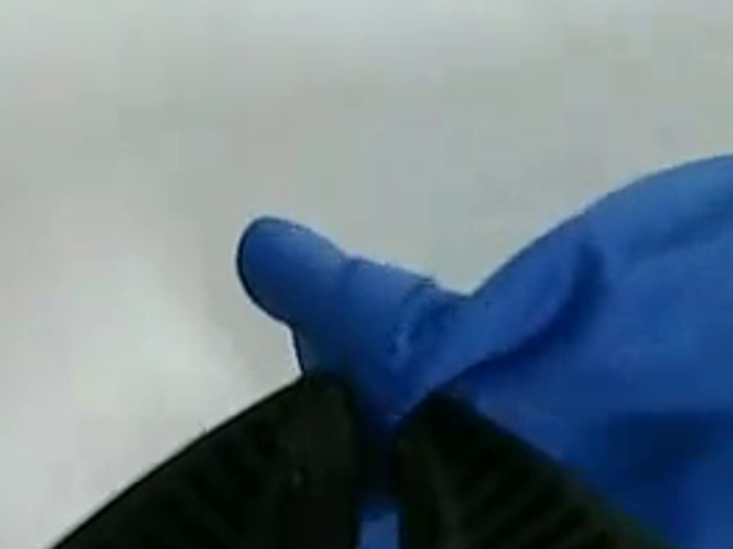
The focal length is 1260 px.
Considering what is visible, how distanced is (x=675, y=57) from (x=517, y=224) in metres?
0.04

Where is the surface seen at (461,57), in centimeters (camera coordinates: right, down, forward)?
(1.6, -3.6, 20.9)

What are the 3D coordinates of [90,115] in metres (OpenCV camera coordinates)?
(-0.048, -0.028, 0.222)

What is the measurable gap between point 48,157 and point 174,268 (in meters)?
0.03

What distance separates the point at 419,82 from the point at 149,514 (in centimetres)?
11.9

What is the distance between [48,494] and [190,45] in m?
0.08

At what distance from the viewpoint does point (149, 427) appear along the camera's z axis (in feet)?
0.74

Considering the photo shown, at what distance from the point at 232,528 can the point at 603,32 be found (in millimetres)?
125

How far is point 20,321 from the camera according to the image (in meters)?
0.23

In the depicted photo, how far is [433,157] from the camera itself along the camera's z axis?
8.33 inches

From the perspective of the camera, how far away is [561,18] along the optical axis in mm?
206

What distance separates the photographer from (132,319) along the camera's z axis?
8.82 inches

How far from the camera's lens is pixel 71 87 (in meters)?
0.22

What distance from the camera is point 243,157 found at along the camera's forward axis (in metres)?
0.22

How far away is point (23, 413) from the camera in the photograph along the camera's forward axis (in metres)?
0.23

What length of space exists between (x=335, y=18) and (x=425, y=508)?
0.12 meters

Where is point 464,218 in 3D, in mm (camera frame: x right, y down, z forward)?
(16, -9, 212)

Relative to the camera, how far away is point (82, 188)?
0.733ft
